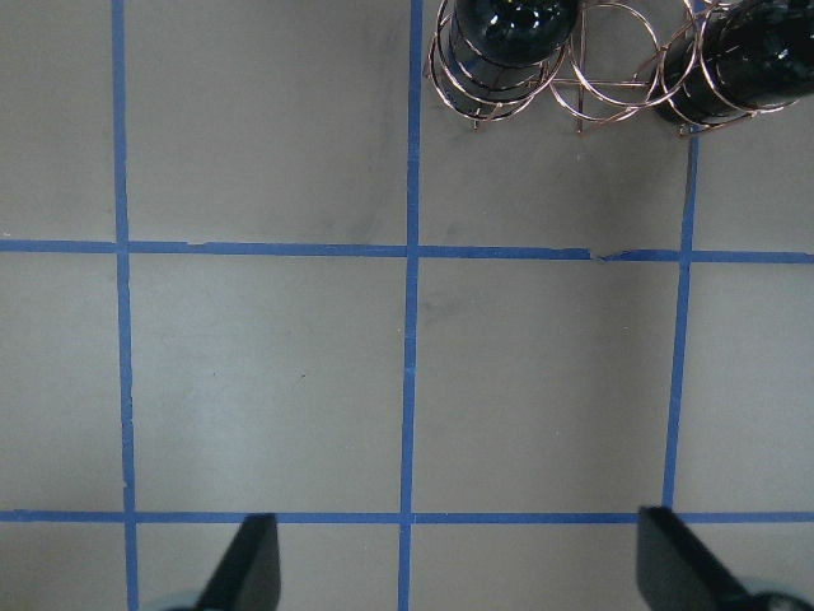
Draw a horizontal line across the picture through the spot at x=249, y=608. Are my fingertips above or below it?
The fingertips appear above the spot at x=249, y=608 in the picture.
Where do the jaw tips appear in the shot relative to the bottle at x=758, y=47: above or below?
The jaw tips appear below the bottle at x=758, y=47 in the shot.
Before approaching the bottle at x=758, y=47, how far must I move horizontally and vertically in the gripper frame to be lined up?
Go 20 centimeters right and 20 centimeters up.
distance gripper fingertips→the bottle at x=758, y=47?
About 36 centimeters from the bottle at x=758, y=47.
